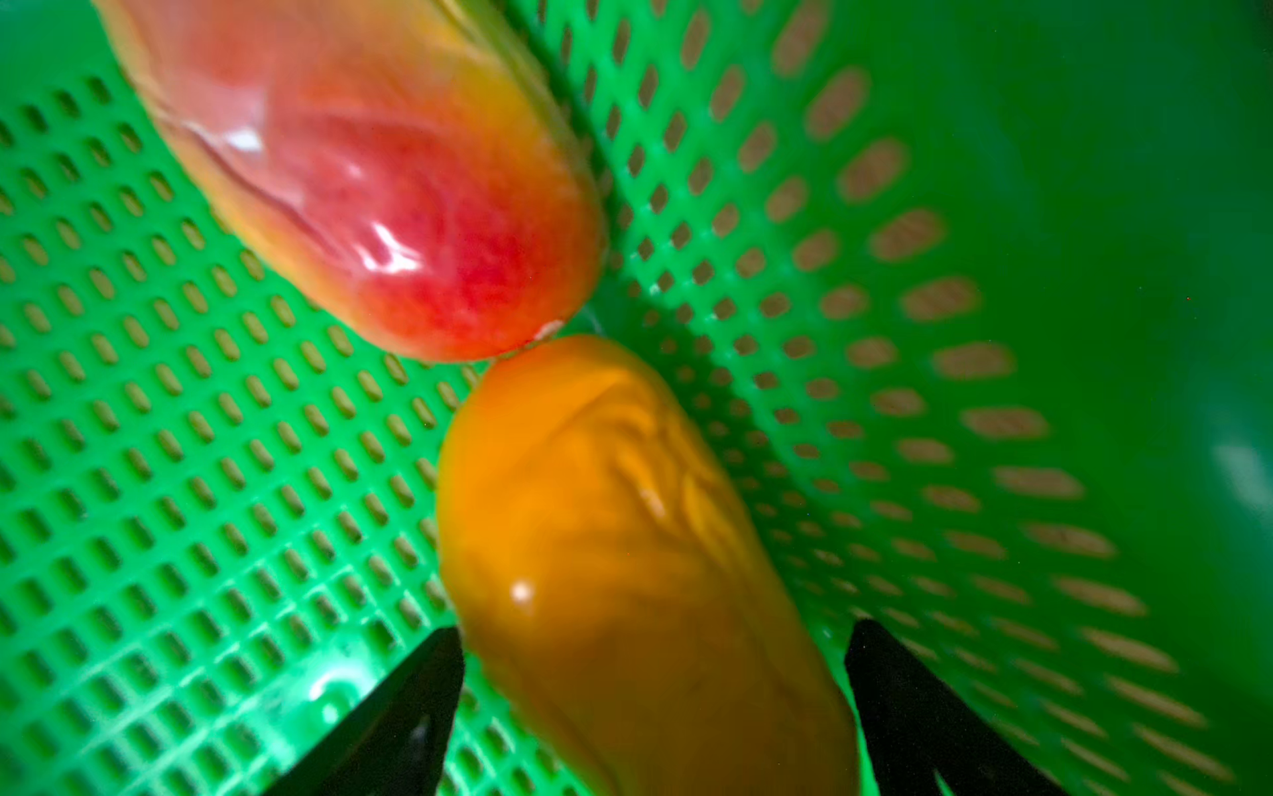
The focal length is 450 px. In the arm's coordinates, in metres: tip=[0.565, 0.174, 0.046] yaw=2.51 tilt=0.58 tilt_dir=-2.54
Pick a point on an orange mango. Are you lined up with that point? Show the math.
Orange mango: at (620, 523)
Going straight down, the gripper lands at: (647, 648)
Offset right in the image ≈ -0.008 m
Offset up in the image ≈ 0.028 m
Image right, in the arm's axes = (cos(yaw), sin(yaw)) = (cos(2.51), sin(2.51)) = (-0.807, 0.590)
Image up, in the arm's axes = (-sin(yaw), cos(yaw)) = (-0.590, -0.807)
Move = offset right × image right + offset up × image up = -0.008 × (-0.807, 0.590) + 0.028 × (-0.590, -0.807) = (-0.010, -0.027) m
New position = tip + move = (0.565, 0.174) + (-0.010, -0.027) = (0.555, 0.147) m
Distance to move = √((-0.010)² + (-0.027)²) = 0.029 m
Lined up (within 0.02 m)? 0.029 ≥ 0.02, so no
